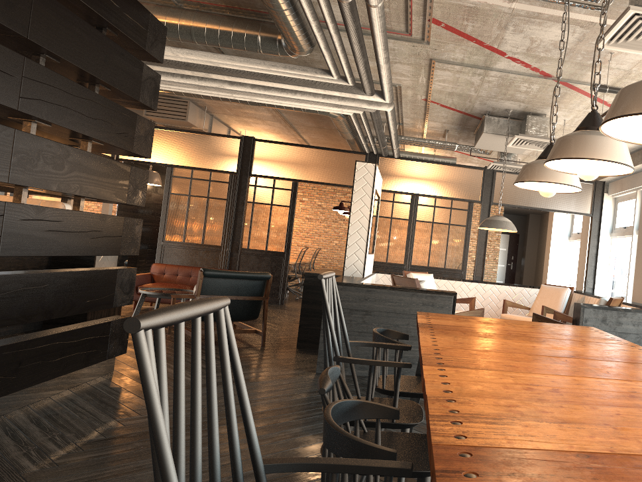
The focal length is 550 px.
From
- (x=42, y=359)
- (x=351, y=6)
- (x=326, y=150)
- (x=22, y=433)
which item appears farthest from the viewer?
(x=326, y=150)

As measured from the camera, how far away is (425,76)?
6032mm

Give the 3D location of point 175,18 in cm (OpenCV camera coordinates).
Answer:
(-114, -185, 518)

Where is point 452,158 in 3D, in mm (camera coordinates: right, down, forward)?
(2314, -1496, 9792)

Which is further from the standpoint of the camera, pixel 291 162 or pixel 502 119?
pixel 291 162

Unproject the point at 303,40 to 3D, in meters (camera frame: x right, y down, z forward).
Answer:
(-0.13, -1.62, 4.72)

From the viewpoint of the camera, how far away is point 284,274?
34.6 ft

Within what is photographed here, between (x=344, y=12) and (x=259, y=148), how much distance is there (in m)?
5.87

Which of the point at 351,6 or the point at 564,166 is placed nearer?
the point at 564,166

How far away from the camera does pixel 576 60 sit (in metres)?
4.69

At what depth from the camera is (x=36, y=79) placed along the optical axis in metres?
3.62

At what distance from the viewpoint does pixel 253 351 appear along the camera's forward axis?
19.7 feet

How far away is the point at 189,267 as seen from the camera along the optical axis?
354 inches

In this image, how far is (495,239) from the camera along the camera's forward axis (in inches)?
534

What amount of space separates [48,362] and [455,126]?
5.89 metres

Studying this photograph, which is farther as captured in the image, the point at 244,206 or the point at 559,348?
the point at 244,206

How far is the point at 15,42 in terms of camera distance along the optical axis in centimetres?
366

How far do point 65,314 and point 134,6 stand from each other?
7.14 ft

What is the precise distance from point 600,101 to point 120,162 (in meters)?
4.70

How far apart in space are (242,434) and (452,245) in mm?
7271

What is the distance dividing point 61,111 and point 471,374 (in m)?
3.15

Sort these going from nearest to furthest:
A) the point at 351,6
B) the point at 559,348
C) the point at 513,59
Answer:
the point at 559,348 < the point at 351,6 < the point at 513,59

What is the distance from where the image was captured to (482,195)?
29.5 ft
